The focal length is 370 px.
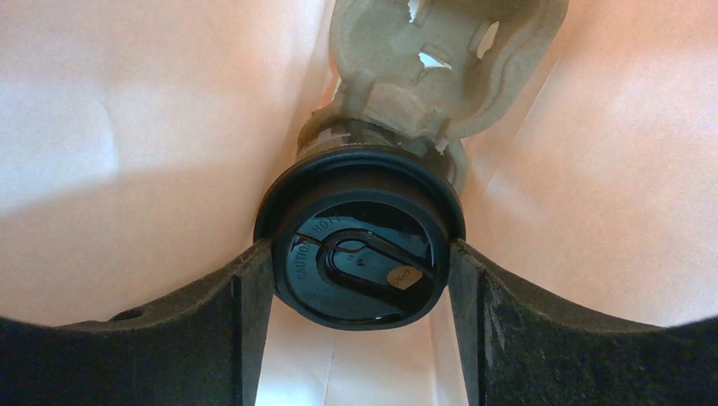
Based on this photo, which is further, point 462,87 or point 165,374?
point 462,87

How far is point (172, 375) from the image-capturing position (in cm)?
6.7

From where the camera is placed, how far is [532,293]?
0.091 meters

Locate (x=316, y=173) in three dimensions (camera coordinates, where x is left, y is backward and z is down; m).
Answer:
(0.019, -0.141, -0.013)

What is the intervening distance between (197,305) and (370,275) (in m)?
0.083

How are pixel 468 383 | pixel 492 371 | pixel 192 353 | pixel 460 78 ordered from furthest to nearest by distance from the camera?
pixel 460 78 > pixel 468 383 > pixel 492 371 > pixel 192 353

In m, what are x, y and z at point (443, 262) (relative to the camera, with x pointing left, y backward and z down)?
(-0.030, -0.145, 0.021)

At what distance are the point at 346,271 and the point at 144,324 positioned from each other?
0.307 ft

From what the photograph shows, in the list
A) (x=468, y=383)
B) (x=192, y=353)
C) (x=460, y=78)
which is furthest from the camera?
(x=460, y=78)

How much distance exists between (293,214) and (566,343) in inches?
3.86

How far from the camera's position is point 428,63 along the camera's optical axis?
0.176 metres

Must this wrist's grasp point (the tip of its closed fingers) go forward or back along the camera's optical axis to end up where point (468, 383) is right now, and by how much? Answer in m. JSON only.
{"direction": "back", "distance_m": 0.031}

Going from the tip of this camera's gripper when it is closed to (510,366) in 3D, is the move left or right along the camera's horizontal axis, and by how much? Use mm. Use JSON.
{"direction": "right", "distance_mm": 35}

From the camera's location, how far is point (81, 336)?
4.6 cm

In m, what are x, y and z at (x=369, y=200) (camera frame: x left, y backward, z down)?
(-0.001, -0.134, -0.003)

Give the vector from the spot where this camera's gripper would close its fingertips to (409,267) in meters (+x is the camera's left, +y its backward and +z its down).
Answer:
(-0.019, -0.001, 0.009)

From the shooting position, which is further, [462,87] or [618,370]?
[462,87]

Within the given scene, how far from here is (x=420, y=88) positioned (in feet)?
0.586

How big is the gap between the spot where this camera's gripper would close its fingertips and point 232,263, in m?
0.053

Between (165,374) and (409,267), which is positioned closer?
(165,374)

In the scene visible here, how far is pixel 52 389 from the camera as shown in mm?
46

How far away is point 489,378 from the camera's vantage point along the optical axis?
98 millimetres

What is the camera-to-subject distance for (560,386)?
0.210ft

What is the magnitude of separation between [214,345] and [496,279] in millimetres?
73

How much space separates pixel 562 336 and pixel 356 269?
9.7 centimetres

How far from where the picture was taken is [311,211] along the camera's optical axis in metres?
0.134
